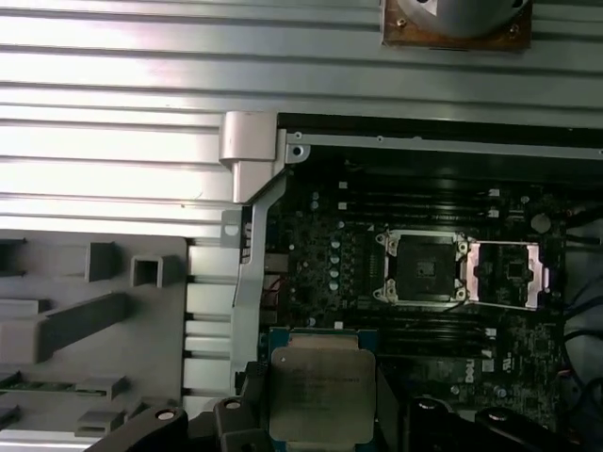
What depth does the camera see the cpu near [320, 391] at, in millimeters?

Roughly 150 millimeters.

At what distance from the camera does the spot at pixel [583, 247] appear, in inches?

That's 15 inches.

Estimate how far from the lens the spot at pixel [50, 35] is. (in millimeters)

Roughly 402 millimeters.

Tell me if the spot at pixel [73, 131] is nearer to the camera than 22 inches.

Yes.

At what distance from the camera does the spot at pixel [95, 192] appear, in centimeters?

Close to 40 centimeters.

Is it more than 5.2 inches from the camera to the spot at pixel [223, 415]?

No.

